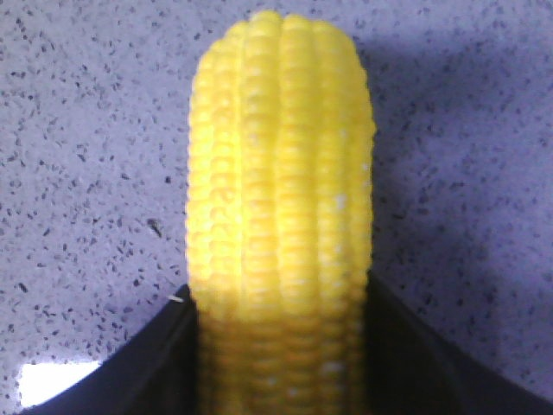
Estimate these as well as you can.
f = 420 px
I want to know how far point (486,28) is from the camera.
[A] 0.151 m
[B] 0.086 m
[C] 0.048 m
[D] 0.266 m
[A] 0.151 m
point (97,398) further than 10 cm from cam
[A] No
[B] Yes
[A] No
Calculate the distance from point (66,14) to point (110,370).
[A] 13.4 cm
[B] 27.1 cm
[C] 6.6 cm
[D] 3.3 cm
[A] 13.4 cm
